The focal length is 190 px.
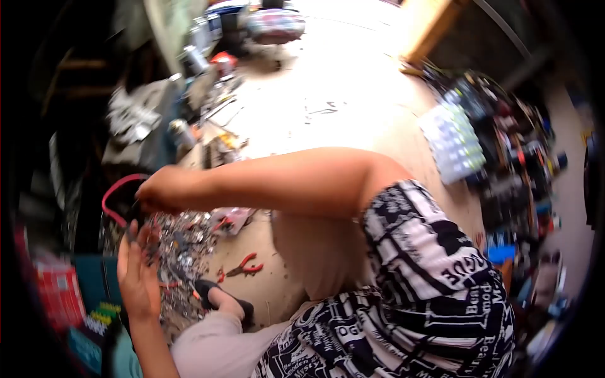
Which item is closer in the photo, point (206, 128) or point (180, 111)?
point (180, 111)

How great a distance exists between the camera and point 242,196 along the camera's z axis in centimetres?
20.8

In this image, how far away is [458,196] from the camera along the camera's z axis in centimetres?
91.7

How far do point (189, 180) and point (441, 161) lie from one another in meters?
1.104

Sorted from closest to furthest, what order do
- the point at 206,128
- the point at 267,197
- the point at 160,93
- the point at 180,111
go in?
1. the point at 267,197
2. the point at 160,93
3. the point at 180,111
4. the point at 206,128

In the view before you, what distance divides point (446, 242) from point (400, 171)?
119mm

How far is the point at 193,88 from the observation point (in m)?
0.647

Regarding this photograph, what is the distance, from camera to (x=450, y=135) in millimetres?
761

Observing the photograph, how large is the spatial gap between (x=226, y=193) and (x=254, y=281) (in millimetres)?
554

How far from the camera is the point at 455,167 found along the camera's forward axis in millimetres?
764

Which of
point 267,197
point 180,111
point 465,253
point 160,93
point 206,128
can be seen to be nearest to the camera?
point 465,253

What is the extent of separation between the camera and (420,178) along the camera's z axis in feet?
2.925

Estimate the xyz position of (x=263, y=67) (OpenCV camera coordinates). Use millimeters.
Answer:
(-213, -598, 874)

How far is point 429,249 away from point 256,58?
3.623ft

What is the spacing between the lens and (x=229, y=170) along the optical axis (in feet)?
0.674

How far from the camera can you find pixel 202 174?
0.202 meters

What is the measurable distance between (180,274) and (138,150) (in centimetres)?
46.8

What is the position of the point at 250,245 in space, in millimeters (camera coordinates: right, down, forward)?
(-198, 234, 665)

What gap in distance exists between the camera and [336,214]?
22.3cm

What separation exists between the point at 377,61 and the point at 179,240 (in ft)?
4.916

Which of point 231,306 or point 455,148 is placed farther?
point 455,148

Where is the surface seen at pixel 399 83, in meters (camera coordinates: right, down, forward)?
(0.615, -0.638, 1.041)

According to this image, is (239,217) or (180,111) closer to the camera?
(239,217)
